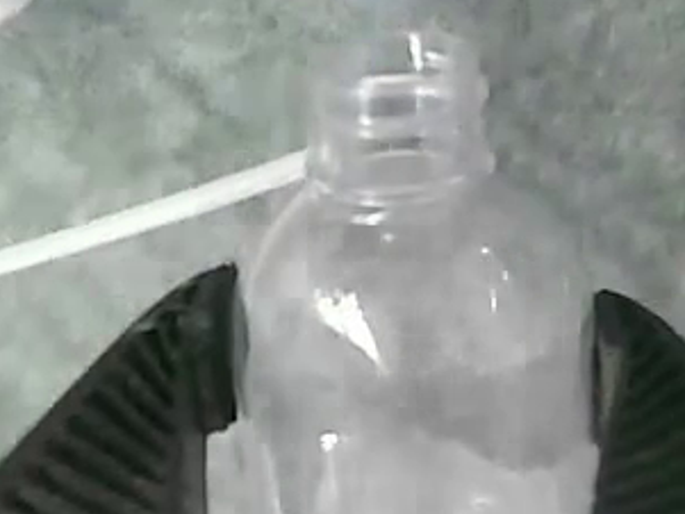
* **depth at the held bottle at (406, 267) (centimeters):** 12.4
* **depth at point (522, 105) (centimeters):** 12.5
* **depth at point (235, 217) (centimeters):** 13.9
